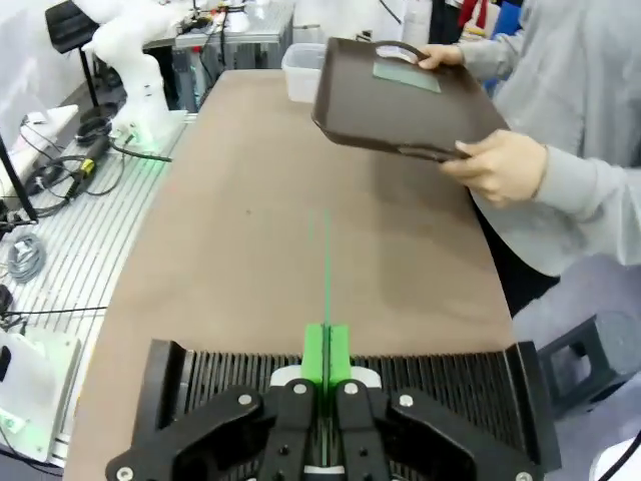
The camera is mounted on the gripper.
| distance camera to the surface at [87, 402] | 36 cm |
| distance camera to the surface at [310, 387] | 10 cm |
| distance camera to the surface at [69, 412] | 47 cm |
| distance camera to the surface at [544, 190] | 35 cm |
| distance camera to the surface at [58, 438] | 43 cm |
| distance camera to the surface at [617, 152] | 36 cm |
